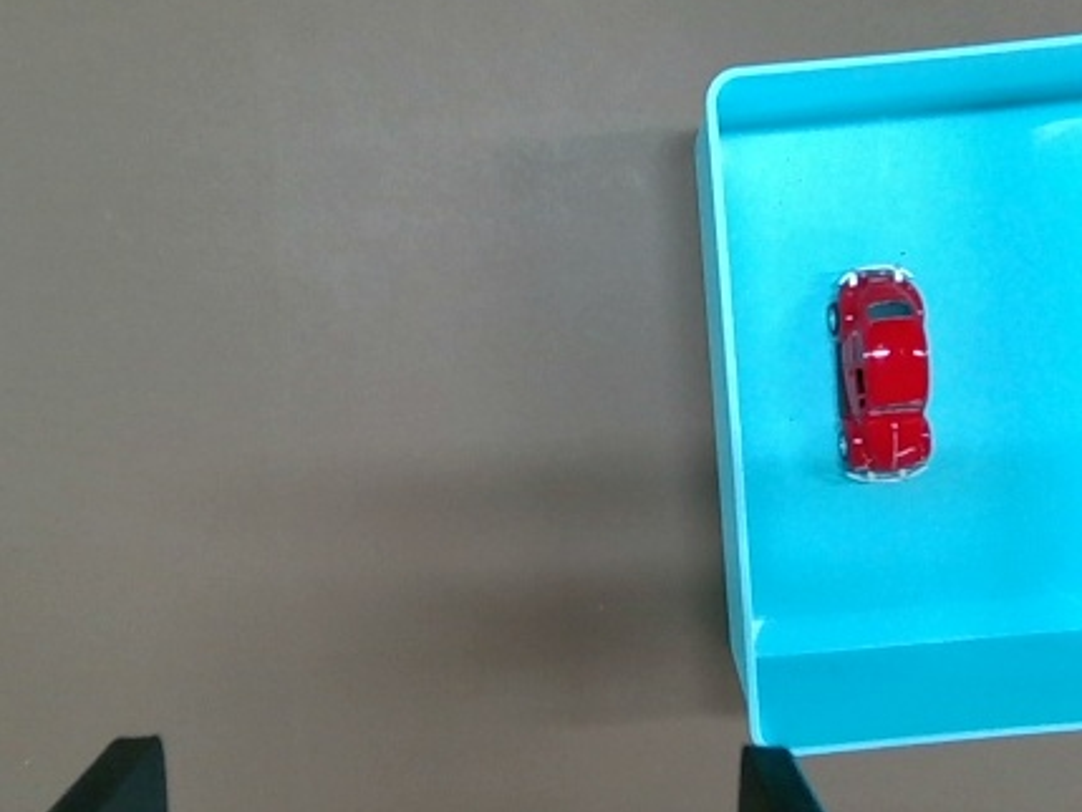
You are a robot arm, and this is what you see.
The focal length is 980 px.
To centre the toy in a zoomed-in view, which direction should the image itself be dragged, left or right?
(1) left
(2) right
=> 1
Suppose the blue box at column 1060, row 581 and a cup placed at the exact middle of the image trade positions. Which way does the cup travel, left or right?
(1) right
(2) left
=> 1
